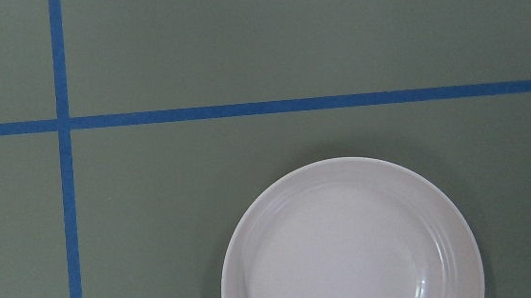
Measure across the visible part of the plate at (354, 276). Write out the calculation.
Actual size ~ 19.8 cm
Edge pixels: (223, 270), (482, 270)
Size in the image = 482 - 223 = 259 px
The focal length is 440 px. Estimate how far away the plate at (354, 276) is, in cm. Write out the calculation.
Depth = focal length * actual size / size in the image = 440 * 19.8 / 259 = 33.6 cm
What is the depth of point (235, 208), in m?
0.367
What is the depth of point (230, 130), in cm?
36.8
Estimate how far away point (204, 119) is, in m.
0.369
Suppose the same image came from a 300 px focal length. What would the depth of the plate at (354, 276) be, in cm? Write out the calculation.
Depth = focal length * actual size / size in the image = 300 * 19.8 / 259 = 22.9 cm
